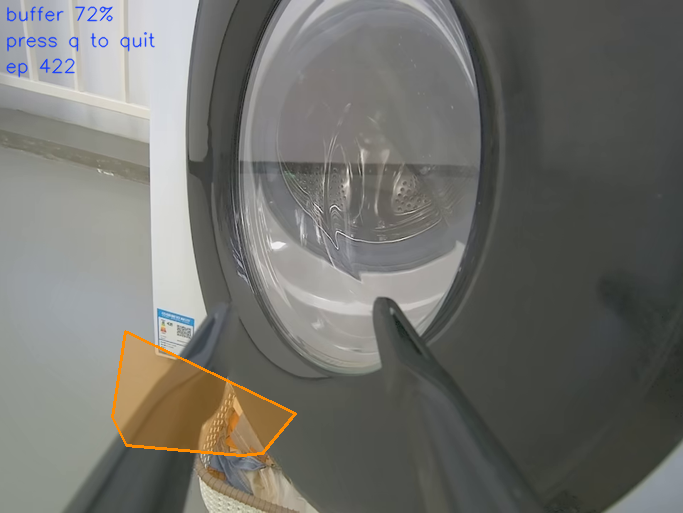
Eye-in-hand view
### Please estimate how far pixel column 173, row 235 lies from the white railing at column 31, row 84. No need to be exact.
123 cm.

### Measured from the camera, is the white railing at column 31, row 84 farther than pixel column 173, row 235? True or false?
True.

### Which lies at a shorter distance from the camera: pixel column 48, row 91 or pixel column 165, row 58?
Pixel column 165, row 58.

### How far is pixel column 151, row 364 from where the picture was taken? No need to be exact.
60 cm.

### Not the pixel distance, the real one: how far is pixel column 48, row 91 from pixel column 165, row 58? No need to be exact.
120 cm.

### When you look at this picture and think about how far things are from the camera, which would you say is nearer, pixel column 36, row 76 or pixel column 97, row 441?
Pixel column 97, row 441.

